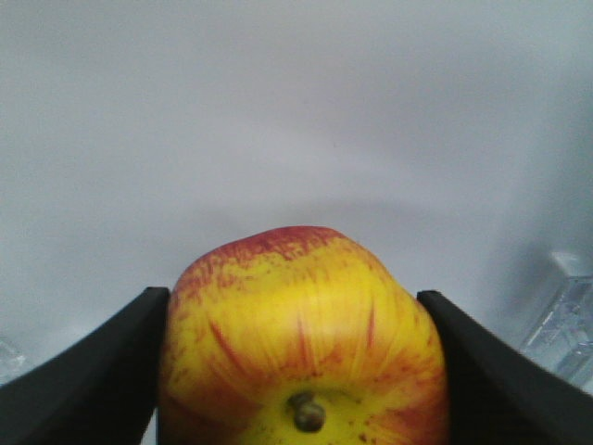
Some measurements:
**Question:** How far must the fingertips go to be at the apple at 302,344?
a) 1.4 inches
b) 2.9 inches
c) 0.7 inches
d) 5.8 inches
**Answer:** a

